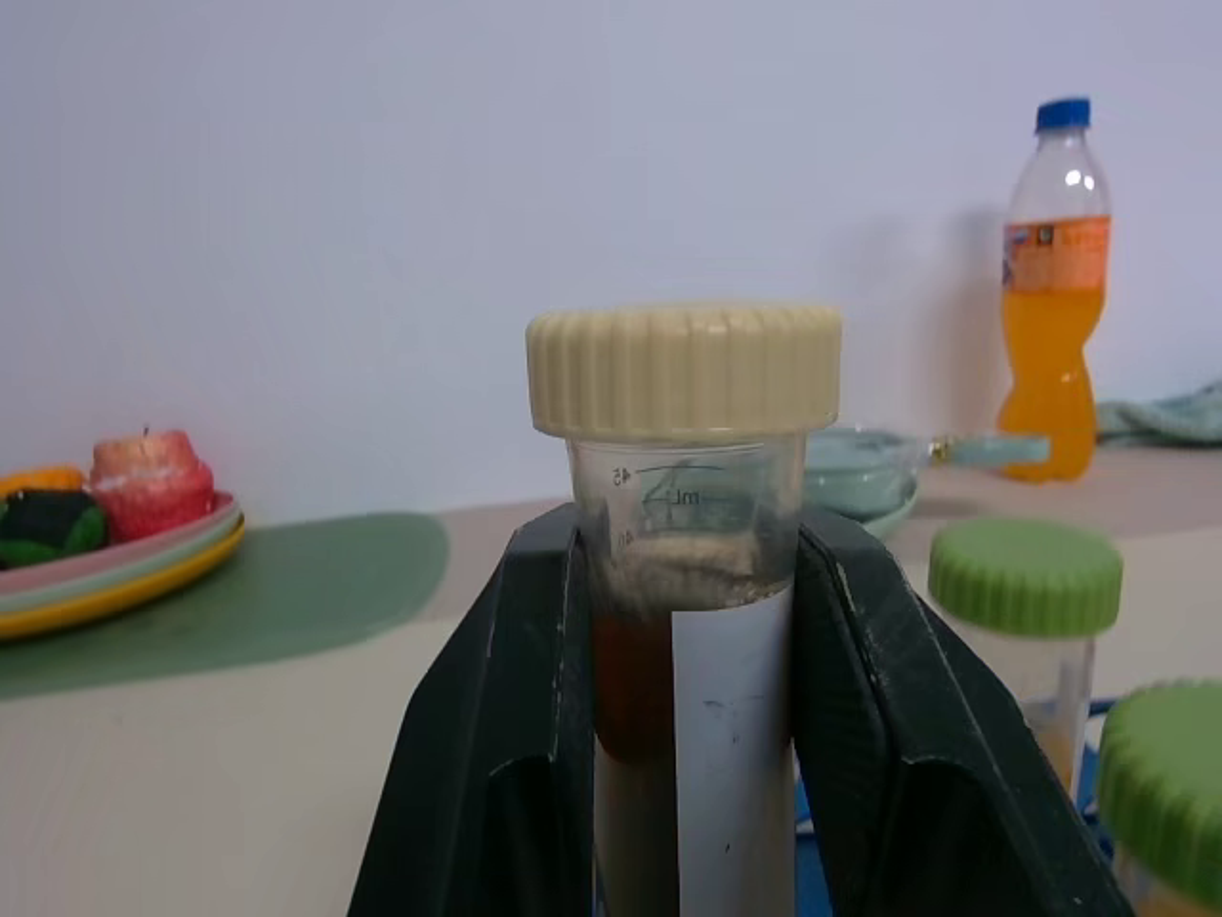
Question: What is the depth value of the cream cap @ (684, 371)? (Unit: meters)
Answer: 0.070m

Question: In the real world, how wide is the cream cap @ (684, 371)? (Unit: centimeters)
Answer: 1.3cm

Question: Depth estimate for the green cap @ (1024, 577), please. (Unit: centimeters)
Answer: 13.7cm

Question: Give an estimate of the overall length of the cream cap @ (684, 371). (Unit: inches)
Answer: 1.2in

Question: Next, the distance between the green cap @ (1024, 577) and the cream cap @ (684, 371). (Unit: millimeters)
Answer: 101mm

